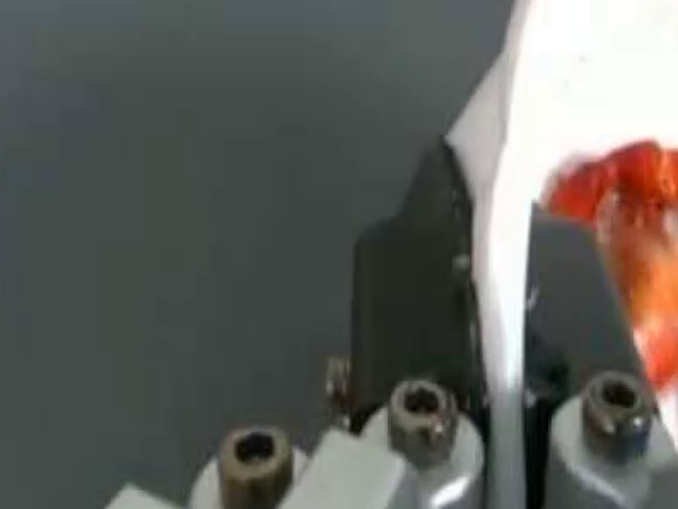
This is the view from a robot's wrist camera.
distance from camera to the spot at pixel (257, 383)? 25.2cm
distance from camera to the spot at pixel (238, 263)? 26.4cm
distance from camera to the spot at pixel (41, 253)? 24.5cm
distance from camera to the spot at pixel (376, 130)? 30.1cm
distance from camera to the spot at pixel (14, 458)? 22.3cm
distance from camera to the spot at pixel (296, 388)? 25.4cm
